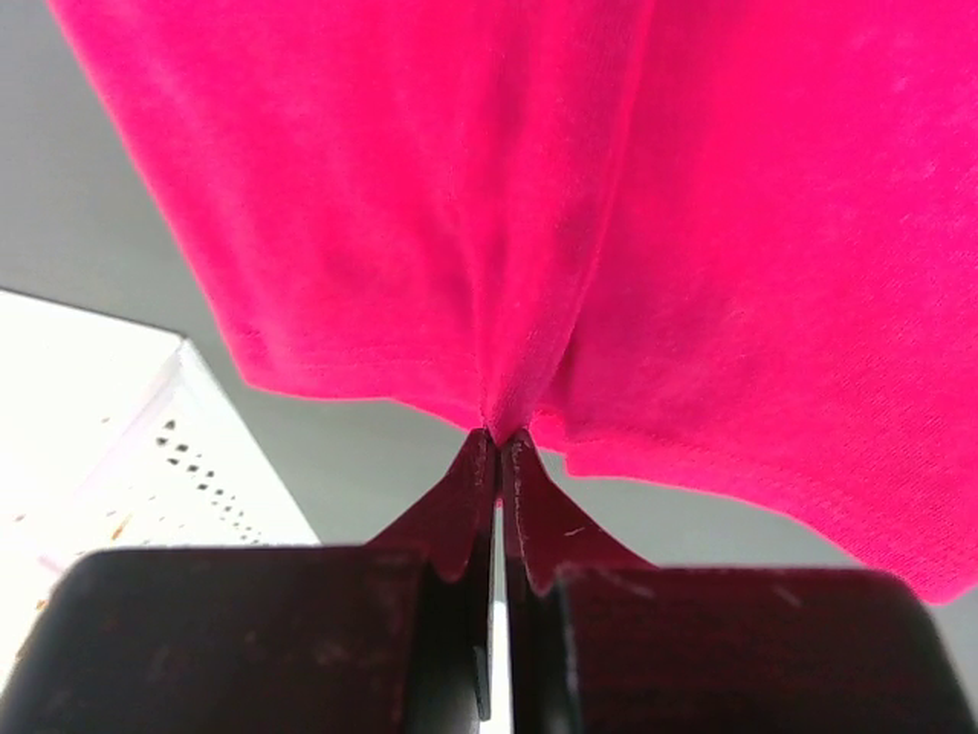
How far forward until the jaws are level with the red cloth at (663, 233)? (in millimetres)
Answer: 11 millimetres
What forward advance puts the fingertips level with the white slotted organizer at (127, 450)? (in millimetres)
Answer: 27 millimetres
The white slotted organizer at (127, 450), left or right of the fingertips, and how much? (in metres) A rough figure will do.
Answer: left: 0.13 metres
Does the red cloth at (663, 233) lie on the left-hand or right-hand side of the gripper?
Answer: right
